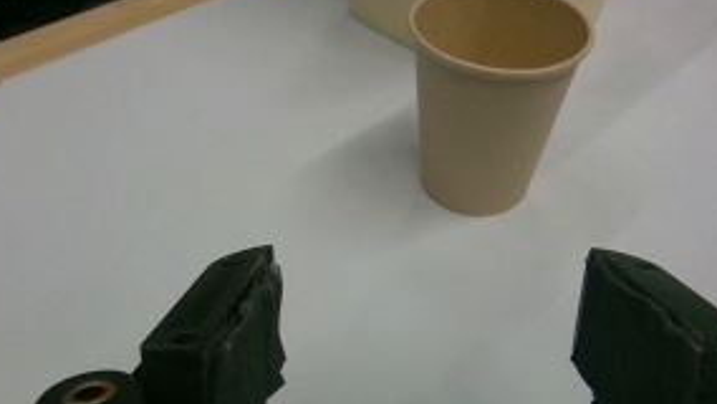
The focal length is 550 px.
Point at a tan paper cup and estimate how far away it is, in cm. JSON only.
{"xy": [503, 36], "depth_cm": 25.3}
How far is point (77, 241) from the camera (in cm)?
25.2
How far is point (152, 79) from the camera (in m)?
0.34
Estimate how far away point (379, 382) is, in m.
0.20
